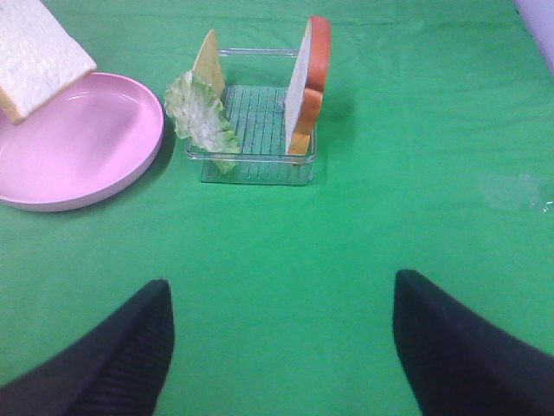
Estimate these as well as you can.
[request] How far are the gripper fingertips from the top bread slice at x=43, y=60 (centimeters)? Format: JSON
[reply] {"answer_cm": 38.3}
